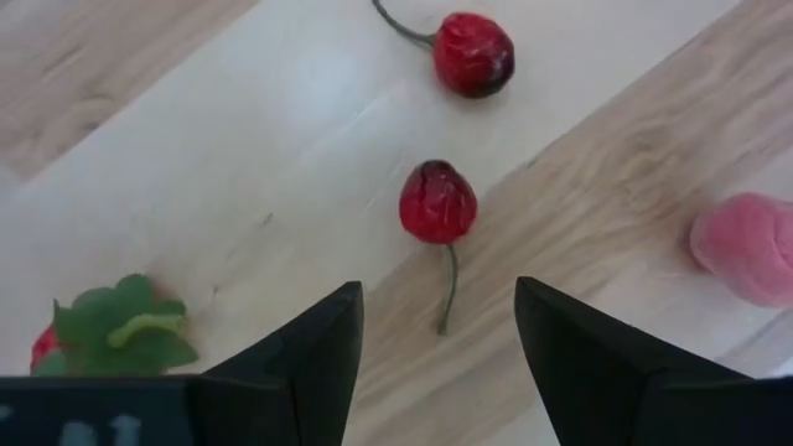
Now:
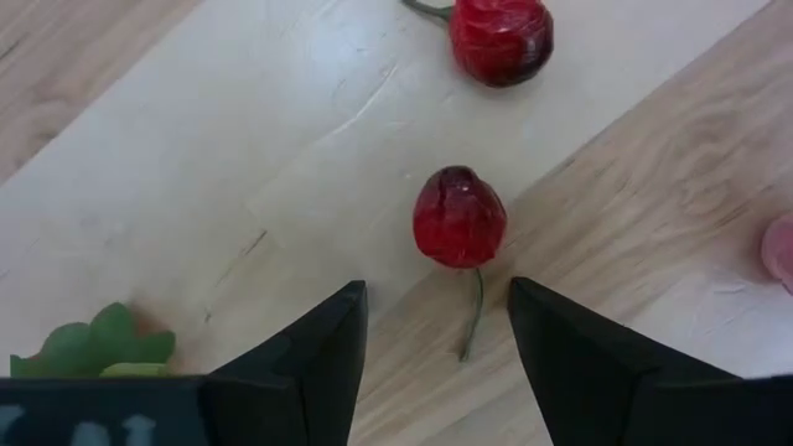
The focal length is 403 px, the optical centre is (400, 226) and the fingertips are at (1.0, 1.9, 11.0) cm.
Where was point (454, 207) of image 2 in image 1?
[433, 191]
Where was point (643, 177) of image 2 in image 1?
[593, 178]
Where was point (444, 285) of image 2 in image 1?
[423, 264]
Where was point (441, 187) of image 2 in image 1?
[423, 175]
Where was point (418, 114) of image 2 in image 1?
[405, 120]
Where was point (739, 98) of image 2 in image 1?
[667, 117]
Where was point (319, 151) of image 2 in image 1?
[321, 148]
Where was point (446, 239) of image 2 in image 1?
[426, 218]
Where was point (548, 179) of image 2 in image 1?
[514, 175]
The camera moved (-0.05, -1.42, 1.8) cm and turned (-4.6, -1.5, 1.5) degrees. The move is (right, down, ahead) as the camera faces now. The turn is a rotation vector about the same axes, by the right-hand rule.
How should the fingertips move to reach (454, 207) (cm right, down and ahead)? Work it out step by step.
In image 1: (433, 191)
Lens distortion: small
Corrected for the turn = (433, 191) rotated by (4.6, 1.5, -1.5) degrees = (443, 157)
Shift in y = 157 - 207 = -50 px
Pixels from centre = 157 - 226 = -69 px
Depth = (focal length * move down - pixels from centre * move ahead) / shift = (403 * (-1.42) - (-69) * 1.8) / (-50) = (-572.26 - (-124.2)) / (-50) = -448.06 / (-50) = 9.0 cm
Right of the camera = (x - centre x) * depth / focal length = (454 - 400) * 9.0 / 403 = 1.2 cm
Down from the camera = (y - centre y) * depth / focal length = (207 - 226) * 9.0 / 403 = -0.4 cm
From the fingertips = (right, down, depth) - fingertips = (1.2, -0.4, 9.0) - (1.0, 1.9, 11.0) = (0.2, -2.3, -2.0) cm
Between the fingers? no
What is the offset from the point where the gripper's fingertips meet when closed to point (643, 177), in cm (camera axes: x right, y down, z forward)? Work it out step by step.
In image 1: (593, 178)
Lens distortion: small
Corrected for the turn = (593, 178) rotated by (4.6, 1.5, -1.5) degrees = (607, 139)
Shift in y = 139 - 177 = -38 px
Pixels from centre = 139 - 226 = -87 px
Depth = (focal length * move down - pixels from centre * move ahead) / shift = (403 * (-1.42) - (-87) * 1.8) / (-38) = (-572.26 - (-156.6)) / (-38) = -415.66 / (-38) = 10.9 cm
Right of the camera = (x - centre x) * depth / focal length = (643 - 400) * 10.9 / 403 = 6.6 cm
Down from the camera = (y - centre y) * depth / focal length = (177 - 226) * 10.9 / 403 = -1.3 cm
From the fingertips = (right, down, depth) - fingertips = (6.6, -1.3, 10.9) - (1.0, 1.9, 11.0) = (5.6, -3.2, -0.1) cm
Between the fingers? no
